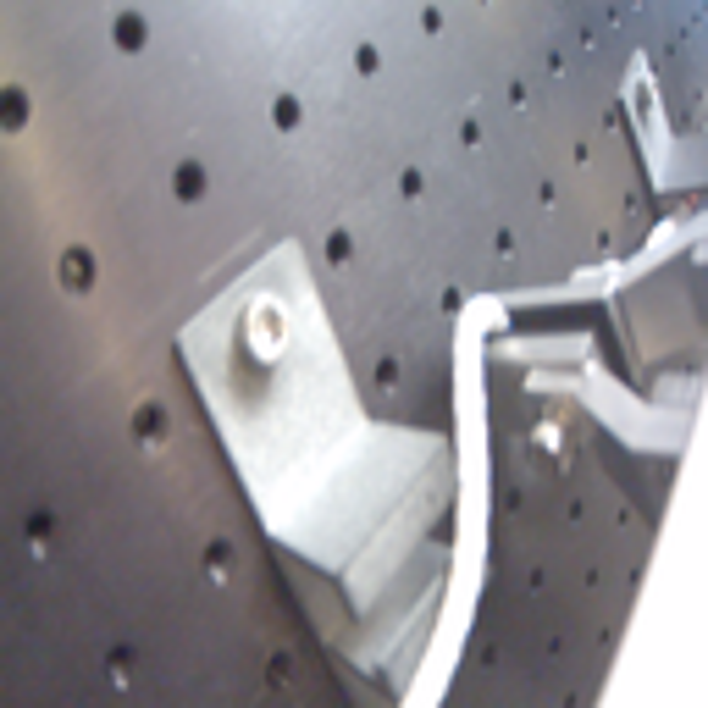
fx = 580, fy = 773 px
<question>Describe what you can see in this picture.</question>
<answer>A dark metal board covered in a grid of holes has bent light-grey metal brackets on it, with a white cable running past them.</answer>
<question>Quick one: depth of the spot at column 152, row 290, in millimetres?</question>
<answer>98 mm.</answer>
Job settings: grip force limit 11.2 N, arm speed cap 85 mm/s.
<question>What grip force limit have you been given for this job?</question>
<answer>The grip force limit is 11.2 N.</answer>
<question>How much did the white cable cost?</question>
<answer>Can't tell from the photo.</answer>
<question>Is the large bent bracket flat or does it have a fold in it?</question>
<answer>It has a fold in it.</answer>
